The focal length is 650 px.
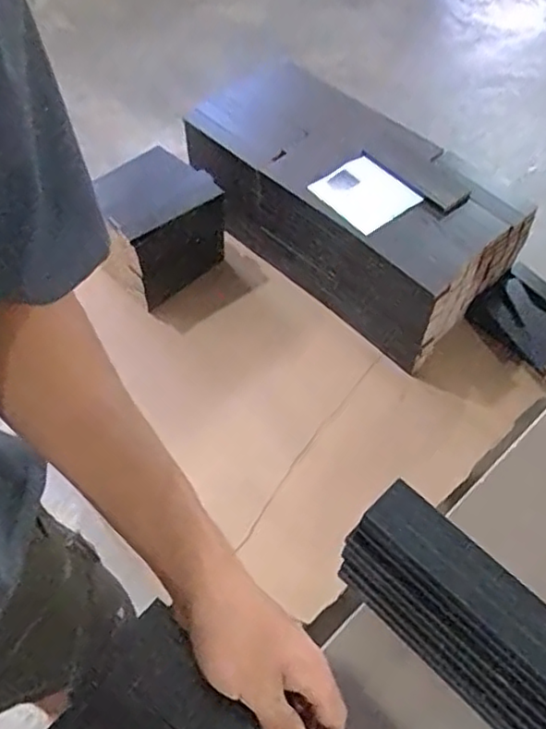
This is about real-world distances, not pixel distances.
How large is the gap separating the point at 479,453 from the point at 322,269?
2.042 feet

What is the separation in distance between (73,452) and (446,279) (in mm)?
1215

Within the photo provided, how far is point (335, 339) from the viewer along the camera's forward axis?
6.037 feet

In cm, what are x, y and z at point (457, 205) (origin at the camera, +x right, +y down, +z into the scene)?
(46.5, -40.1, 161.3)

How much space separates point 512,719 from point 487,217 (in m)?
1.261

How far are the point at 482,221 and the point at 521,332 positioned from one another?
33.8 cm

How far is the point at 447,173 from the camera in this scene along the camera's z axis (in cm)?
169.8

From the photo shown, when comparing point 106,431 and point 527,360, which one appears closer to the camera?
point 106,431

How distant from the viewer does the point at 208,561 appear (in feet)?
1.372

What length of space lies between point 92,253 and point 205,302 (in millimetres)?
1311

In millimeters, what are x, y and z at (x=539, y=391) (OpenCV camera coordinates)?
(704, 70, 1694)

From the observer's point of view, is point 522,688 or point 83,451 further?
point 522,688

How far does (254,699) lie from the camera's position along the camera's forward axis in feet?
1.331

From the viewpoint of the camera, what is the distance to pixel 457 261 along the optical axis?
155.4 centimetres

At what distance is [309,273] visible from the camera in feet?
5.787

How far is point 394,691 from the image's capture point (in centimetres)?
62.5

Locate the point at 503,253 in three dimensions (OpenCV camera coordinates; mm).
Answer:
(610, -294, 1690)

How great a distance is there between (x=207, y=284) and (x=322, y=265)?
0.317 m

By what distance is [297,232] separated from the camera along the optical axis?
5.490ft

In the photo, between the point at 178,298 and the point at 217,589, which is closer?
the point at 217,589

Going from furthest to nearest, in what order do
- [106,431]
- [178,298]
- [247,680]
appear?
[178,298] → [106,431] → [247,680]

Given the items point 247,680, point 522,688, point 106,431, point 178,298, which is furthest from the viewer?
point 178,298

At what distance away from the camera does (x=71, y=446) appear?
18.08 inches
